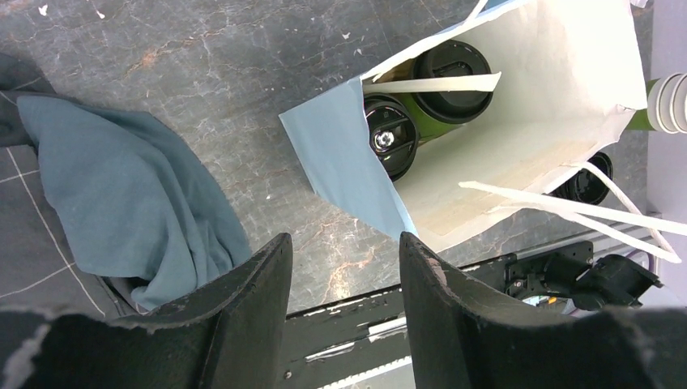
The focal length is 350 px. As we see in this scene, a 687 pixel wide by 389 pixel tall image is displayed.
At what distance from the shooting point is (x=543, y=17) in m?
0.291

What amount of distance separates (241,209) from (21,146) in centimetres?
20.9

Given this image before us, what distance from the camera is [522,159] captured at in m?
0.300

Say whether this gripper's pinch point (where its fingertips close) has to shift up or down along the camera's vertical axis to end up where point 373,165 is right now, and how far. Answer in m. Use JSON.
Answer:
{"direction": "up", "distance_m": 0.037}

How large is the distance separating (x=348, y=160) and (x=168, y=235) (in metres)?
0.178

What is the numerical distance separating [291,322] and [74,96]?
361 mm

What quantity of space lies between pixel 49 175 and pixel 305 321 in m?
0.327

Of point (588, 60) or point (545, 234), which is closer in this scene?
point (588, 60)

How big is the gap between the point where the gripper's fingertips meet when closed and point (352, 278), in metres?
0.360

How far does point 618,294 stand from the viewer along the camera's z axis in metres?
0.480

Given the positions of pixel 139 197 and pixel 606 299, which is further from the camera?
pixel 606 299

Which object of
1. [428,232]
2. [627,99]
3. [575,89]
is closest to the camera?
[428,232]

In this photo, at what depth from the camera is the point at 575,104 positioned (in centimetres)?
30.1

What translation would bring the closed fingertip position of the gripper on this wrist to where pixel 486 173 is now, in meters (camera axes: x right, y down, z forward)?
(0.122, -0.038, 0.156)

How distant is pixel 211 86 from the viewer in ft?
1.318

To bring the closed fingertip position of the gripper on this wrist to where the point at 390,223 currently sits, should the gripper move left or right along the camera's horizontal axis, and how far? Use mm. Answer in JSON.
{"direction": "right", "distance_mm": 29}

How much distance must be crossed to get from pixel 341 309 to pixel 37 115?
1.315 feet

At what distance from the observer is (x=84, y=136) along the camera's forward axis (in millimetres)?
308

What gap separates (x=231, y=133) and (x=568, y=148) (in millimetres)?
346

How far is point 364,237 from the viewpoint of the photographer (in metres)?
0.494

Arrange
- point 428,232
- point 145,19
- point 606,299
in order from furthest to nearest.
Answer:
point 606,299 > point 145,19 > point 428,232

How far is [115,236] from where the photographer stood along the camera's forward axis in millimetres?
295

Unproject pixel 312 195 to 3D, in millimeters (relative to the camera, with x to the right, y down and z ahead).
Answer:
(-48, 0, 459)

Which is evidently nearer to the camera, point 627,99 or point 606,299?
point 627,99

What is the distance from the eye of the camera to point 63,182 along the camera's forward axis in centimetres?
29.2

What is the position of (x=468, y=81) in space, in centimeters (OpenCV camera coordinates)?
(9.3, -8.9, 27.3)

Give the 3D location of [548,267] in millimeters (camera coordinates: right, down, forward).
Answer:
(343, 123, 599)
